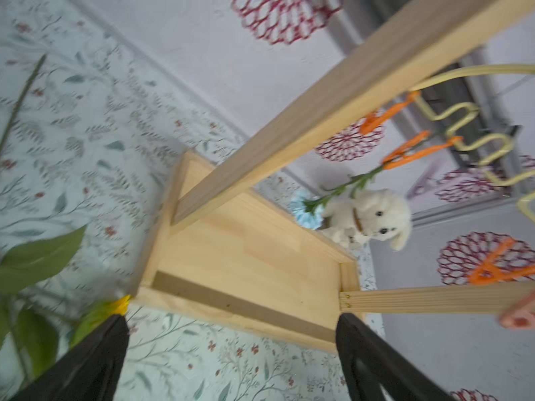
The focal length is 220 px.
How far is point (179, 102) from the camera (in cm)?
47.5
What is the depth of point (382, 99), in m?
0.130
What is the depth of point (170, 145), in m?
0.426
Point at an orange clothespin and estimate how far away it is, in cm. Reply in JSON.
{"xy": [479, 277], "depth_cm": 63.2}
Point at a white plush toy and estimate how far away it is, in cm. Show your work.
Location: (374, 216)
Opposite edges: (365, 242), (367, 190)
Span in pixels = √((367 − 365)² + (242 − 190)²) = 52 px
Physical span ≈ 12.2 cm
Depth = focal length × physical span ÷ span in pixels = 220 × 12.2 ÷ 52 = 51.6 cm
